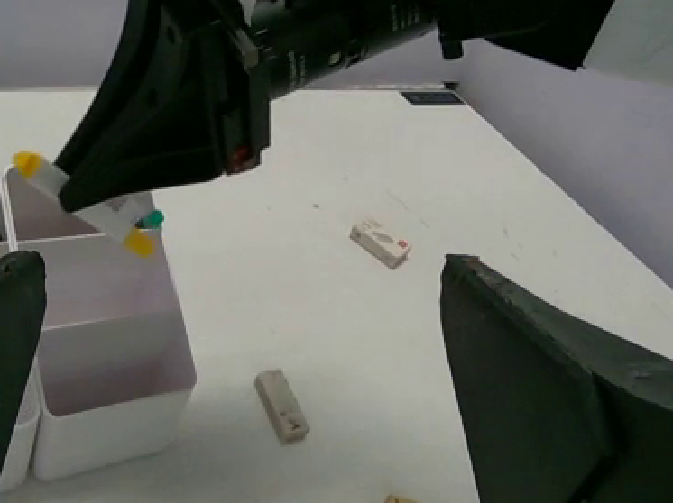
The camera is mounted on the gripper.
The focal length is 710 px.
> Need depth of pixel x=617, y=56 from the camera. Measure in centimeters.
Roughly 31cm.
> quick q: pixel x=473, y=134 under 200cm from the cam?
yes
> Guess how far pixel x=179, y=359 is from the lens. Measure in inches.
Roughly 18in from the viewpoint.
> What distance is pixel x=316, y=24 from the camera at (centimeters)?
Its depth is about 31cm.
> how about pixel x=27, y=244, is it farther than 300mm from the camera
yes
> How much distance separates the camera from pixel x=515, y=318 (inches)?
Its depth is about 4in.
